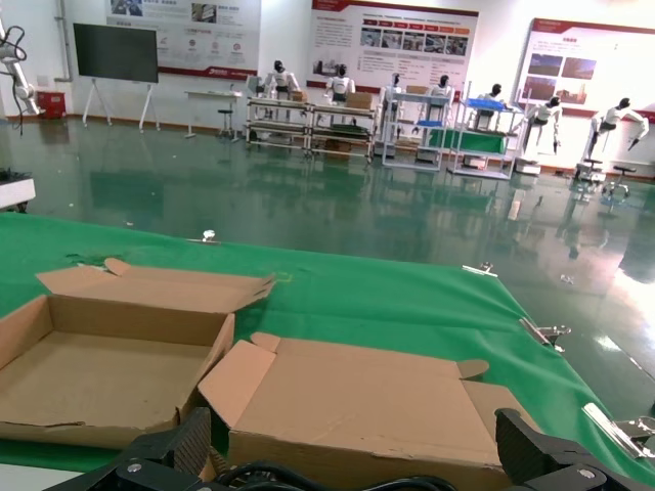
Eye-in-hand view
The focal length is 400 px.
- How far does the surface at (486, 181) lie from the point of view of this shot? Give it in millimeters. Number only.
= 5406
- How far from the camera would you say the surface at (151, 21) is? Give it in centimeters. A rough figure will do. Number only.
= 561
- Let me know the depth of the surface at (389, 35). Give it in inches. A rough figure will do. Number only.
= 223
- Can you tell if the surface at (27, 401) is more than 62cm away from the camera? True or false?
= false
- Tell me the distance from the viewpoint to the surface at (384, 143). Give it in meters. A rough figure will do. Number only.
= 5.68
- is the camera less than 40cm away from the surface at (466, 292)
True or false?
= false
